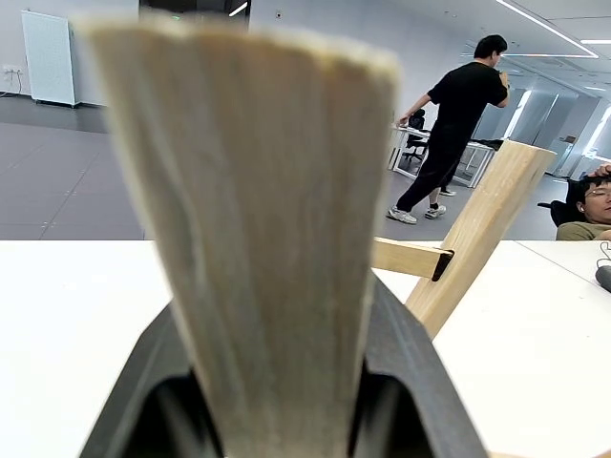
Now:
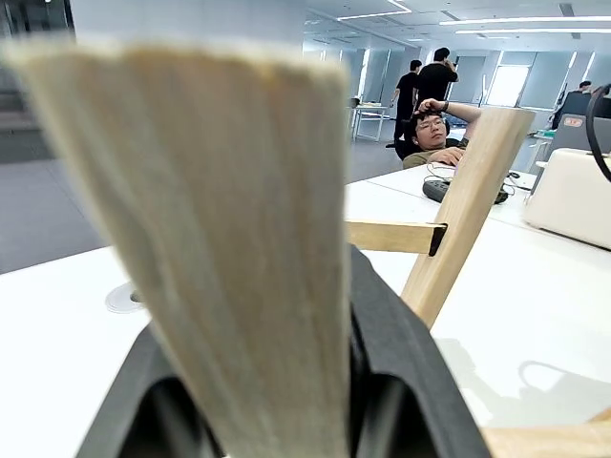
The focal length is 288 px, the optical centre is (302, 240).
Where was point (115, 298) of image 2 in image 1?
hidden
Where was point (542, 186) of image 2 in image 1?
out of view
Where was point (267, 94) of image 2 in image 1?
moved
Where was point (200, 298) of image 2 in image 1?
moved
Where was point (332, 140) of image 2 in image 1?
moved
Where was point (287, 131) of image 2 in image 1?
moved
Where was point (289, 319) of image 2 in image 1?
moved
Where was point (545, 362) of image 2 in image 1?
out of view
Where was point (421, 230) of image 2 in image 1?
moved
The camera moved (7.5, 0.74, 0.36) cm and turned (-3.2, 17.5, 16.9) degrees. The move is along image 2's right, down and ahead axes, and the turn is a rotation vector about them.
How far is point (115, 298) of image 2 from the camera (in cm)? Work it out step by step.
Match in image 1: hidden, so can't triangulate
Estimated depth: about 31.2 cm
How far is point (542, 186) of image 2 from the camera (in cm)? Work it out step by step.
Match in image 1: out of view, so can't triangulate
Estimated depth: about 57.3 cm
